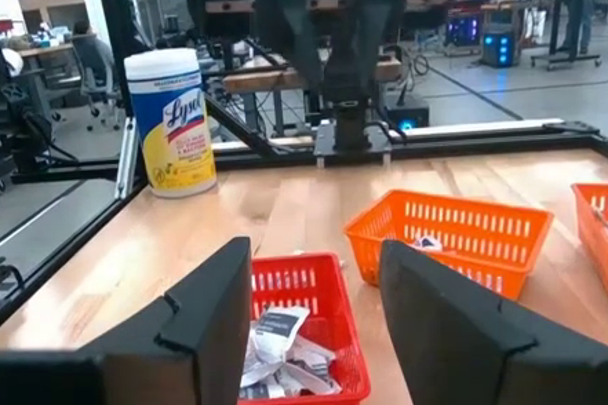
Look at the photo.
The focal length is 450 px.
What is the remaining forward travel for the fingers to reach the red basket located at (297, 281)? 0.231m
